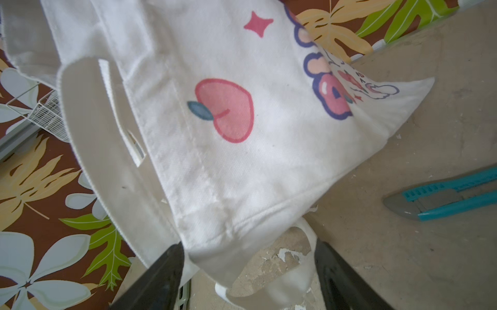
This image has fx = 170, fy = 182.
(1) How far in front of the tool tip does the teal knife located at 443,198 sit along the gripper's axis, ignoring sideways offset?
Solution: The teal knife located at 443,198 is 0.078 m ahead.
(2) Left or right: which way must the jaws travel to line up with the teal knife located at 443,198?
Solution: I'm going with right.
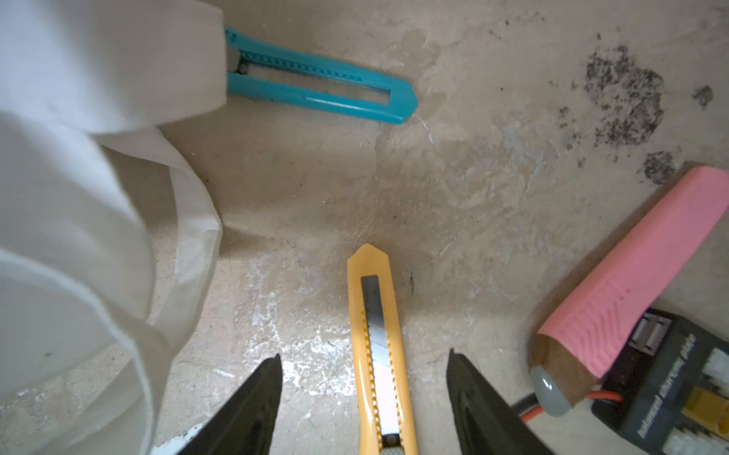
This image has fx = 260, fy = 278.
(3) How far in front of the tool tip does the yellow art knife located at 374,299 sit along the gripper's axis, ignoring sideways offset?
Solution: The yellow art knife located at 374,299 is 0.046 m ahead.
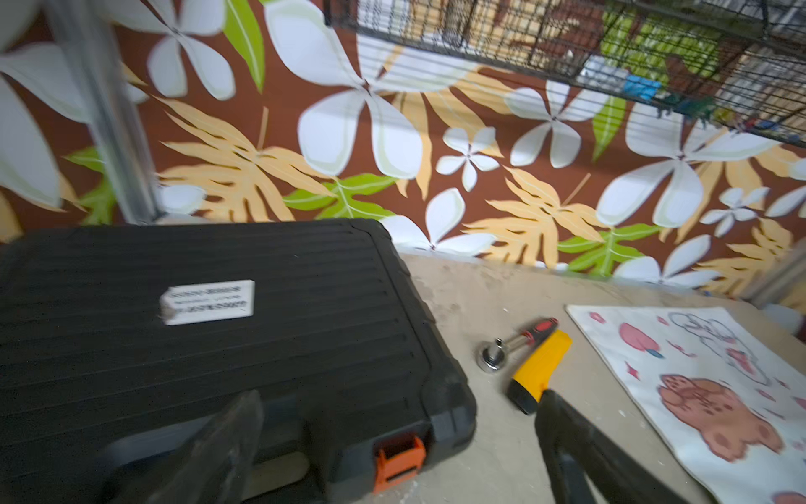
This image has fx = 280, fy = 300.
(4) How far in front of the tool tip does the black case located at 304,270 sit along the gripper's axis, ignoring sideways offset?
Solution: The black case is 0.184 m ahead.
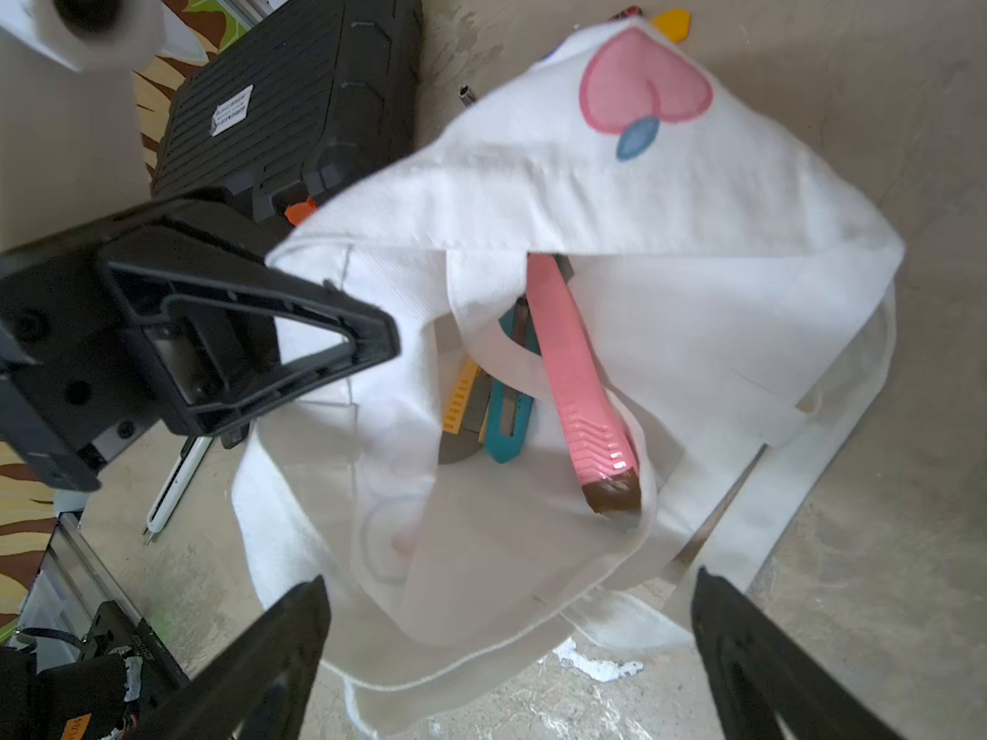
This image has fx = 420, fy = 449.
(5) How far in front of the tool tip does the pink art knife located at 569,372 sit along the gripper's axis, ignoring sideways offset?
Solution: The pink art knife located at 569,372 is 0.154 m ahead.
